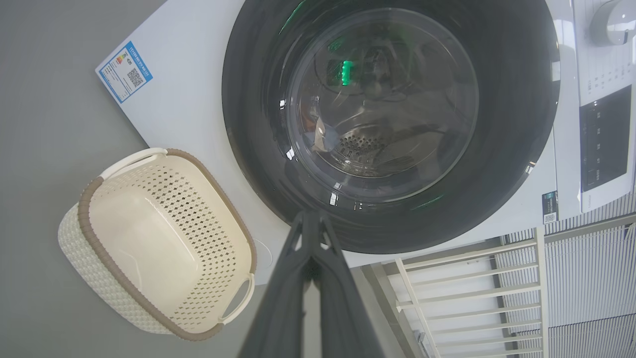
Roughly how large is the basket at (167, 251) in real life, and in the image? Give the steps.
Physical span ≈ 29.2 cm
Edges: (102, 172), (226, 323)
Span in pixels = sqrt((226 - 102)^2 + (323 - 172)^2) = 195 px
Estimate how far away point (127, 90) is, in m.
0.449
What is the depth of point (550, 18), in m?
0.268
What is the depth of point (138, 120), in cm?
47.5
